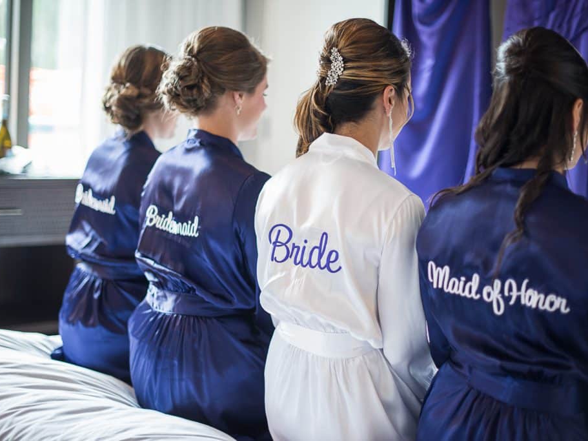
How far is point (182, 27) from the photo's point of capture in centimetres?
382

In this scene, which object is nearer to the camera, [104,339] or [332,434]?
[332,434]

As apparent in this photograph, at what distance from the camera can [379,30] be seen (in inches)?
57.1

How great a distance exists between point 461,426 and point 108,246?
1.30m

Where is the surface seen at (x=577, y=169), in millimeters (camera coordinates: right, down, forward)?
(859, -155, 2194)

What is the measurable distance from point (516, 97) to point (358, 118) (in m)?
0.36

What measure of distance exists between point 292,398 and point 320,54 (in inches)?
27.9

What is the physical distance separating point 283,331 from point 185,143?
1.94ft

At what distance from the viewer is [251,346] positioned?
1771 mm

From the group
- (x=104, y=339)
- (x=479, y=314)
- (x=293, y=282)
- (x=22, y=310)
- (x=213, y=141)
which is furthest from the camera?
(x=22, y=310)

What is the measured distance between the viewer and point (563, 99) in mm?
1174

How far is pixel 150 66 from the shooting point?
2.25m

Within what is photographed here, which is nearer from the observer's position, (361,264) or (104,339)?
(361,264)

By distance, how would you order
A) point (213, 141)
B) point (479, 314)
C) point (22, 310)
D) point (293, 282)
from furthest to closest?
point (22, 310)
point (213, 141)
point (293, 282)
point (479, 314)

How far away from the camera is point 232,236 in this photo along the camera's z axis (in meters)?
1.71

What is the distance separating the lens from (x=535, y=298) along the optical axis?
3.71 ft

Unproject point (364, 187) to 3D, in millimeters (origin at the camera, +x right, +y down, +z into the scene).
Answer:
(133, -62, 1371)

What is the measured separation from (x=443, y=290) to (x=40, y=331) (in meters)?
2.39

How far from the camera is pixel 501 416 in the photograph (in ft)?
3.91

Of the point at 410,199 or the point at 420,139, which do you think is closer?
the point at 410,199

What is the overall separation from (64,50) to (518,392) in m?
2.99

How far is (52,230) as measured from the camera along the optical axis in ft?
10.00

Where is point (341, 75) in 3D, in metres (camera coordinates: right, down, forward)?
(0.09, -0.29, 1.44)
